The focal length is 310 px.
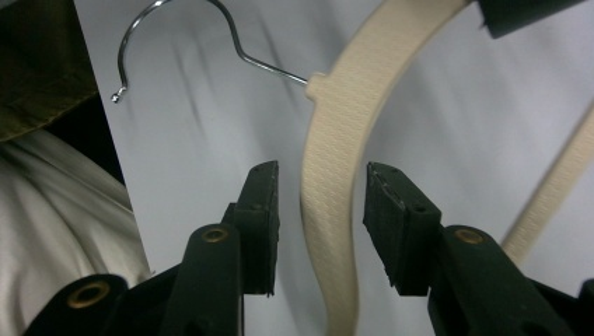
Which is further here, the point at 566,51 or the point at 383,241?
the point at 566,51

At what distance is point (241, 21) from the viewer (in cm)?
15.9

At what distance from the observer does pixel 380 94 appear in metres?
0.075

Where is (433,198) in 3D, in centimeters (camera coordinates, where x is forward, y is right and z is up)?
(13.9, 6.3, -1.4)

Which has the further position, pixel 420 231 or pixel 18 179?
pixel 18 179

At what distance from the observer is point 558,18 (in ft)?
0.486

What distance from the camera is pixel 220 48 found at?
0.158m

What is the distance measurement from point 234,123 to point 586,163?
16.4 cm

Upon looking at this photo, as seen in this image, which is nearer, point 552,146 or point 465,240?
point 465,240

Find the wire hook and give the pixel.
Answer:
(160, 3)

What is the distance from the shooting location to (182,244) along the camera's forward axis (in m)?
0.143

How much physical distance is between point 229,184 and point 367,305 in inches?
3.32

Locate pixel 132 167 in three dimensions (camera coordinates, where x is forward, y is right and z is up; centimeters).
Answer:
(15.1, -8.2, 0.0)

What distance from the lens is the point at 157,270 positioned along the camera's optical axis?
141 millimetres

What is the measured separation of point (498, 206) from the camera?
137 mm

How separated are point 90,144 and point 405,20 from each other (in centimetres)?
22.6

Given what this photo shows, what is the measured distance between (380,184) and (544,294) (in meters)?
0.042

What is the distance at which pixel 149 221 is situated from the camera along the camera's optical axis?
0.479 feet
